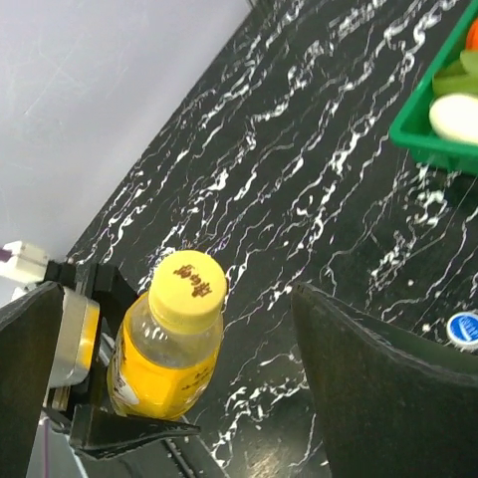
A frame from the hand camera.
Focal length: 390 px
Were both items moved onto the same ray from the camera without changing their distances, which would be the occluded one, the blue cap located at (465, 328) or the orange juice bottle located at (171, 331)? the blue cap
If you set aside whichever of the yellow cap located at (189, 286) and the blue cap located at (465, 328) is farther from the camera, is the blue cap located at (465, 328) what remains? no
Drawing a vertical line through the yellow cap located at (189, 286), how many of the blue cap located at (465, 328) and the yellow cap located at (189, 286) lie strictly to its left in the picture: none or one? none
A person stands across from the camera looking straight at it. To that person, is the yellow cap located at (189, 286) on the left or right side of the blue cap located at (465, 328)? right
